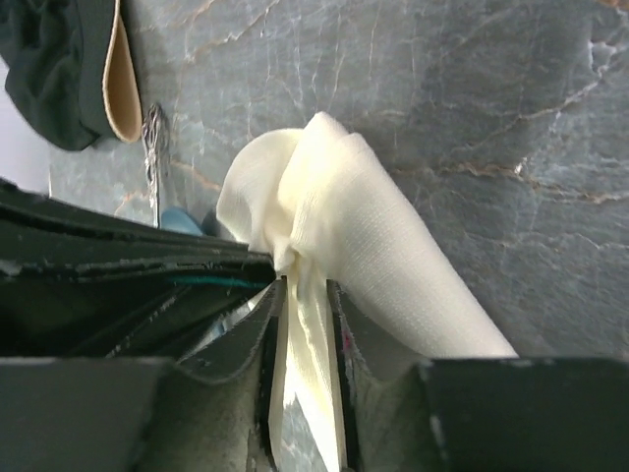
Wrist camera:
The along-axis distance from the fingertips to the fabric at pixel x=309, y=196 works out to 1.5 cm.
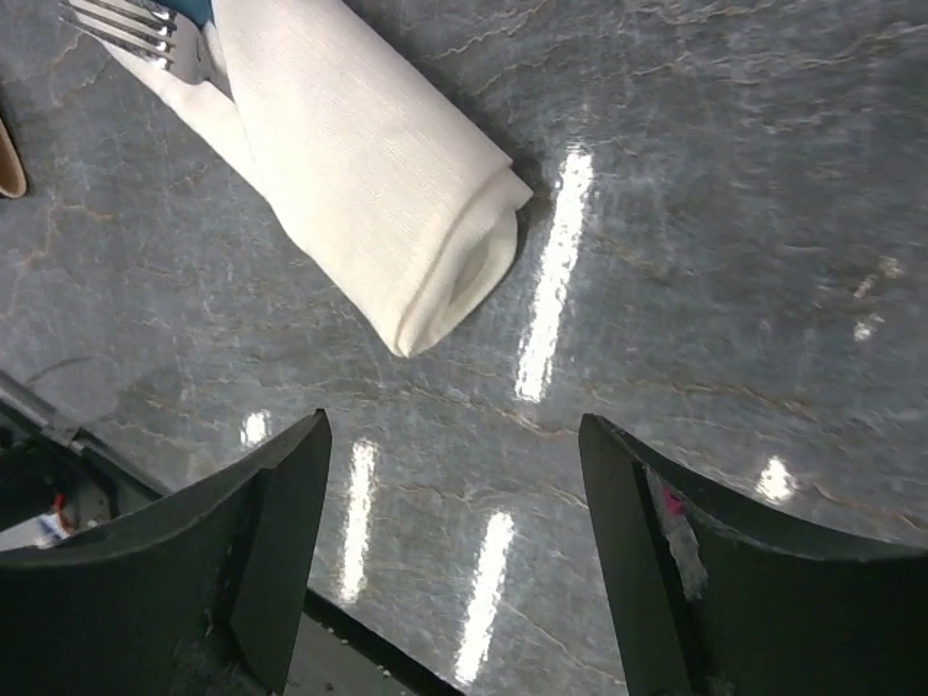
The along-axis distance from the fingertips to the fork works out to 19.0 cm.
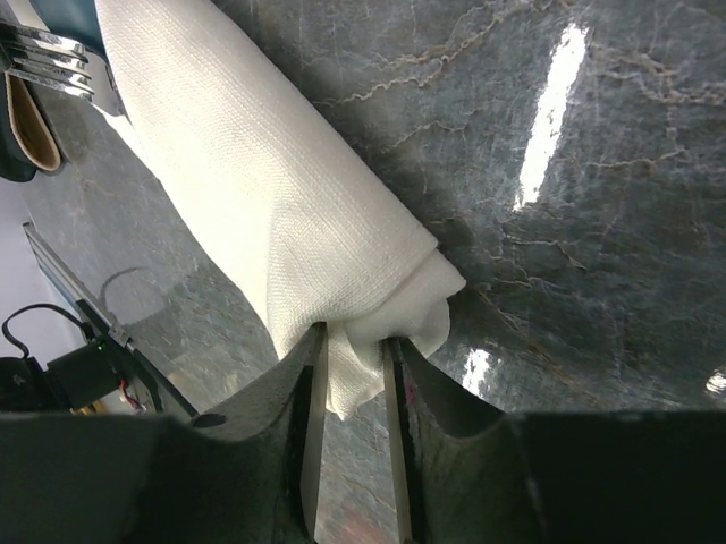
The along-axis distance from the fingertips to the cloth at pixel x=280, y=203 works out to 2.1 cm.
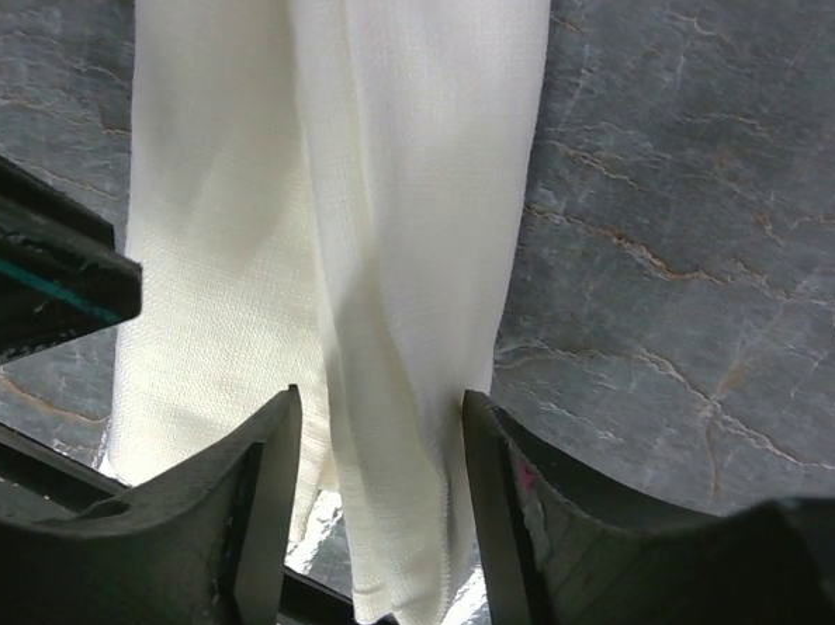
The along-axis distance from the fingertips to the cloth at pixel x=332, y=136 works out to 3.1 cm.
